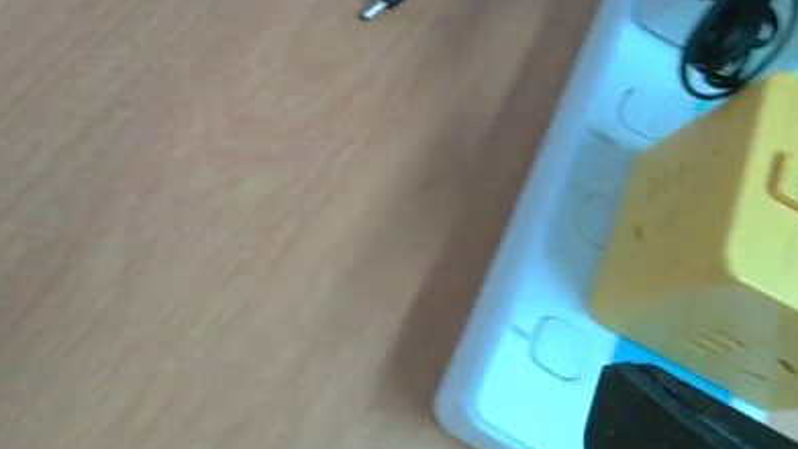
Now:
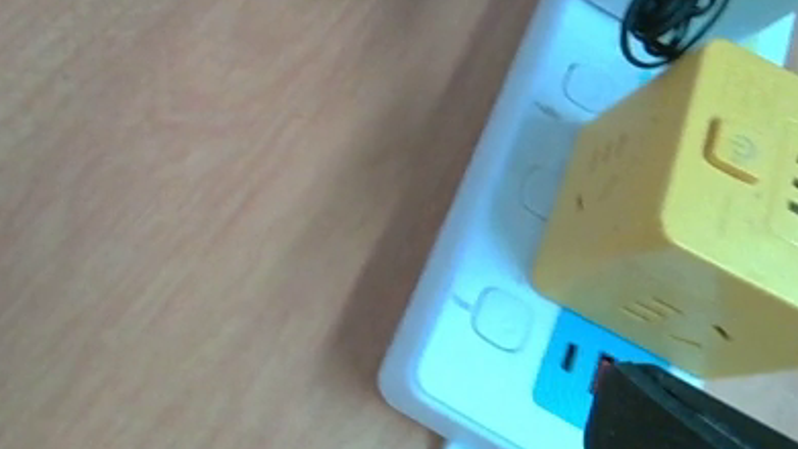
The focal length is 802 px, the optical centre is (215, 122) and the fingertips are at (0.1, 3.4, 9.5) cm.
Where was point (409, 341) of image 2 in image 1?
[466, 369]
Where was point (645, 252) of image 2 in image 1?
[709, 286]
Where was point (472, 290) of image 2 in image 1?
[529, 319]
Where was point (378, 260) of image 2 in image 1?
[432, 285]
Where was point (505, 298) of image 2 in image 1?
[563, 327]
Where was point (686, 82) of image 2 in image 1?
[749, 115]
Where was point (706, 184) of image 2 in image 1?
[771, 219]
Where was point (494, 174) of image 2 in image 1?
[550, 201]
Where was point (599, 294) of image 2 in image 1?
[660, 326]
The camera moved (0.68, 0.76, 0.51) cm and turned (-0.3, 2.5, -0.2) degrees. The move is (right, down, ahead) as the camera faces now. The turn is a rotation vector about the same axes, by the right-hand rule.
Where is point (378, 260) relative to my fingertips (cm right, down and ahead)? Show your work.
Same point in image 1: (432, 285)
Lens distortion: small
Corrected for the turn = (432, 285) rotated by (0.3, -2.5, 0.2) degrees = (394, 280)
Shift in y = 280 − 260 = 20 px
Pixels from centre = 280 − 122 = 158 px
Depth = (focal length × move down − pixels from centre × move ahead) ÷ shift = (802 × 0.76 − 158 × 0.51) ÷ 20 = (609.52 − 80.58) ÷ 20 = 528.94 ÷ 20 = 26.4 cm
Right of the camera = (x − centre x) × depth ÷ focal length = (378 − 215) × 26.4 ÷ 802 = 5.4 cm
Down from the camera = (y − centre y) × depth ÷ focal length = (260 − 122) × 26.4 ÷ 802 = 4.5 cm
From the fingertips = (right, down, depth) − fingertips = (5.4, 4.5, 26.4) − (0.1, 3.4, 9.5) = (5.3, 1.1, 16.9) cm
If I closed now, would that point be between the fingertips? no
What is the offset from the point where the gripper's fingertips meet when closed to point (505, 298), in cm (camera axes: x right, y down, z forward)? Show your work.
Same point in image 1: (563, 327)
Lens distortion: small
Corrected for the turn = (563, 327) rotated by (0.3, -2.5, 0.2) degrees = (521, 320)
Shift in y = 320 − 298 = 22 px
Pixels from centre = 320 − 122 = 198 px
Depth = (focal length × move down − pixels from centre × move ahead) ÷ shift = (802 × 0.76 − 198 × 0.51) ÷ 22 = (609.52 − 100.98) ÷ 22 = 508.54 ÷ 22 = 23.1 cm
Right of the camera = (x − centre x) × depth ÷ focal length = (505 − 215) × 23.1 ÷ 802 = 8.4 cm
Down from the camera = (y − centre y) × depth ÷ focal length = (298 − 122) × 23.1 ÷ 802 = 5.1 cm
From the fingertips = (right, down, depth) − fingertips = (8.4, 5.1, 23.1) − (0.1, 3.4, 9.5) = (8.3, 1.7, 13.6) cm
If I closed now, would that point be between the fingertips? no
